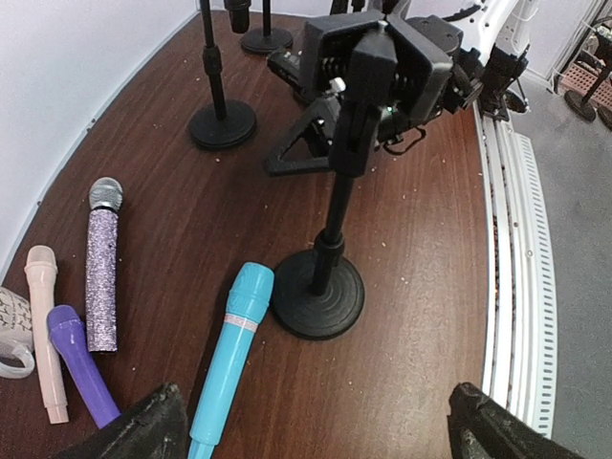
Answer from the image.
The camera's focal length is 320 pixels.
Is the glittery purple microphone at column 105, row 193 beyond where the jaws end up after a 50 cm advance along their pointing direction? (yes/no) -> No
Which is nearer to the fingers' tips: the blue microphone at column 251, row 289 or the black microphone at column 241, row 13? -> blue microphone
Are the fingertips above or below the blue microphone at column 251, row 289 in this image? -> Below
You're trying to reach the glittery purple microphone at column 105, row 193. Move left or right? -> left
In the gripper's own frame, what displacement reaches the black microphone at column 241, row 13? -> 8.8 cm to the left, 19.8 cm up, 31.6 cm forward
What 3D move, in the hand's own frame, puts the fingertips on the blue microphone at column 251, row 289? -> 6.9 cm to the left, 9.7 cm down, 21.5 cm forward
